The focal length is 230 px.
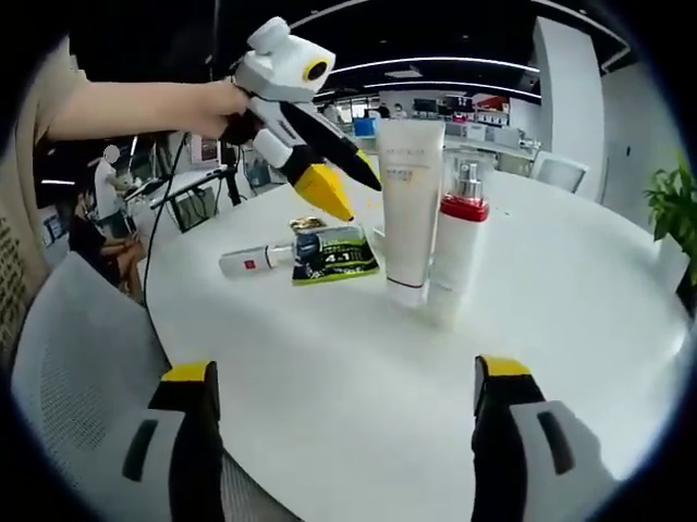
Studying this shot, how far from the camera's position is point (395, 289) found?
225 mm

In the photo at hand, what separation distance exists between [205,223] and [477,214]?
0.656m

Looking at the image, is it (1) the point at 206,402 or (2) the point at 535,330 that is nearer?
(1) the point at 206,402

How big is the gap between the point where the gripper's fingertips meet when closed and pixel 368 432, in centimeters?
7.6

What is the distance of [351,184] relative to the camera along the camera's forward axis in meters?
0.678

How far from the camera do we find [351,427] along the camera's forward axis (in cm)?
14.3

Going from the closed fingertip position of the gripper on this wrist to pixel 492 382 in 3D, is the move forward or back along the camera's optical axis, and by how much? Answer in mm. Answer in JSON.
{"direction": "back", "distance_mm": 60}

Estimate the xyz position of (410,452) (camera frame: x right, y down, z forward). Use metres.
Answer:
(0.047, 0.140, 0.118)

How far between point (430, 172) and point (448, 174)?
0.049 feet

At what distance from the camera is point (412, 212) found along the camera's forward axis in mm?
177

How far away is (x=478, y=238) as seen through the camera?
6.02 inches

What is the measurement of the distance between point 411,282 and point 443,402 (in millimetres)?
116

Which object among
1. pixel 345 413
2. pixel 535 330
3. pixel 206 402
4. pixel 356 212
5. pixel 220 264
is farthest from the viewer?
pixel 356 212

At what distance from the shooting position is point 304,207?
54.8 cm

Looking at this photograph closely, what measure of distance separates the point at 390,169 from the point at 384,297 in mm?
149

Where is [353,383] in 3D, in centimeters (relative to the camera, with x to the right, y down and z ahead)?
(0.6, 10.5, 17.7)

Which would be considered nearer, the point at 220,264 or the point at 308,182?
the point at 308,182

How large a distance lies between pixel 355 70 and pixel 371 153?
373.3 centimetres

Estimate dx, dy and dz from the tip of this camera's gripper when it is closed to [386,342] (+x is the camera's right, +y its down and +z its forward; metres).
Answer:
(0.027, 0.023, 0.083)

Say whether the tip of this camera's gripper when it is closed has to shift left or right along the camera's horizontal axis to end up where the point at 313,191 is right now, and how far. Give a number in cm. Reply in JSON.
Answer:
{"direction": "left", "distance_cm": 3.4}

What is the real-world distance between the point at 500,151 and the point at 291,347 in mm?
2457

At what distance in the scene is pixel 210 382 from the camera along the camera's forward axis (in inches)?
3.05

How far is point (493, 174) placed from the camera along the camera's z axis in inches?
29.57

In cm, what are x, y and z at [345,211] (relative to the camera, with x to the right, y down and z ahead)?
(0.0, -3.4, 15.4)

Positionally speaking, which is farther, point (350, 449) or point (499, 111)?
point (499, 111)

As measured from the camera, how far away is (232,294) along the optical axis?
292 millimetres

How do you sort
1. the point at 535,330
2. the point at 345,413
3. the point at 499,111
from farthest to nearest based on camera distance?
1. the point at 499,111
2. the point at 535,330
3. the point at 345,413
